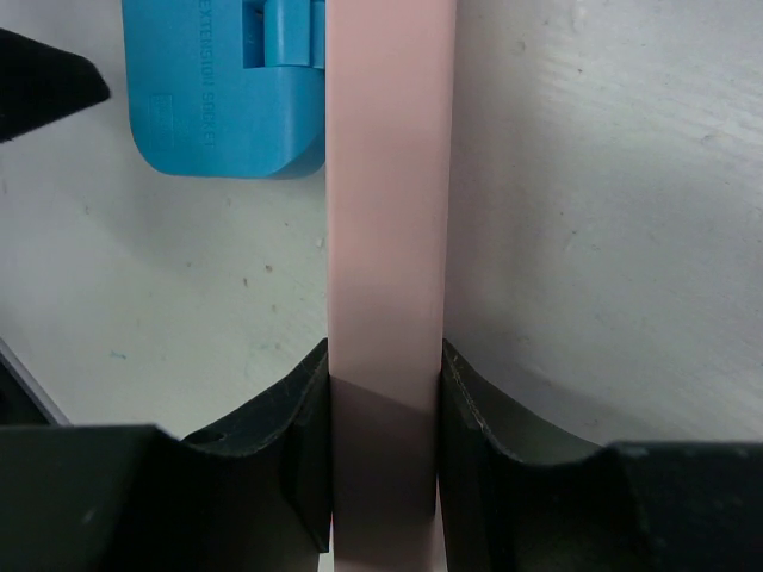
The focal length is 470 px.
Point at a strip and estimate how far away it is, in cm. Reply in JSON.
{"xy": [388, 48], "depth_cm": 9.6}
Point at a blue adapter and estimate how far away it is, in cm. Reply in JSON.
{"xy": [227, 78], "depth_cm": 11.0}
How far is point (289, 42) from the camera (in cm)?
10.3
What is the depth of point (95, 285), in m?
0.257
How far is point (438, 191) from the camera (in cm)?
10.2
